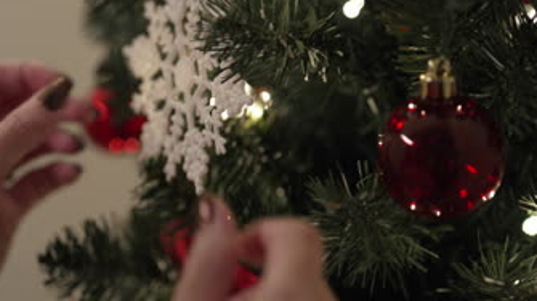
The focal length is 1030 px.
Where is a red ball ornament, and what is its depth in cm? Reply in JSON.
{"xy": [441, 151], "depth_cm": 48.0}
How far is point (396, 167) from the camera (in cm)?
49.1
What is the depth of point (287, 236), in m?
0.40
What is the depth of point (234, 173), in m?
0.66
